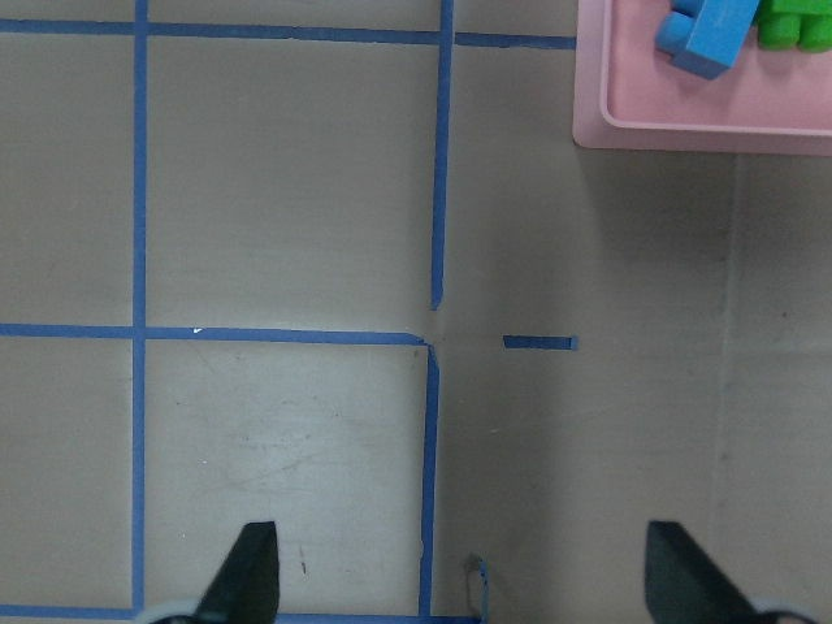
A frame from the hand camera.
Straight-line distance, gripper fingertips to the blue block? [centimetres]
43.3
